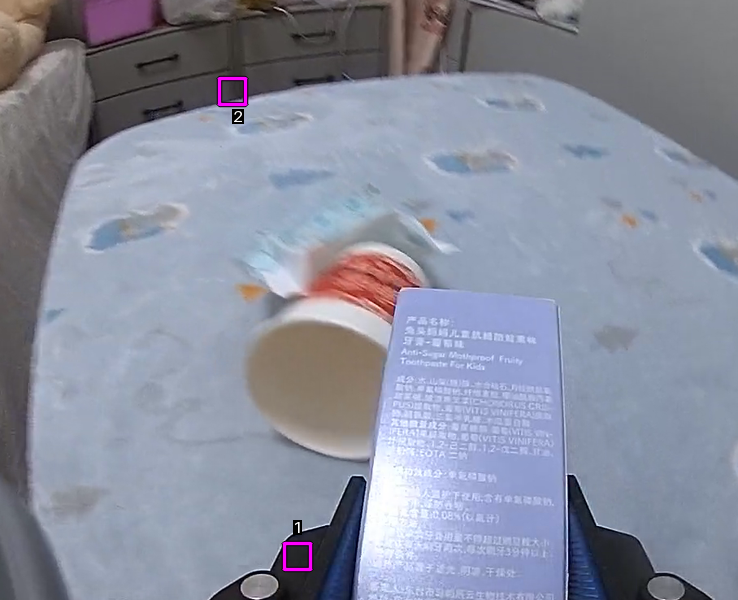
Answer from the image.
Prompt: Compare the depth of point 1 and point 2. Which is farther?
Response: point 2

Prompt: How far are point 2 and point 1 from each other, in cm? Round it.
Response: 157

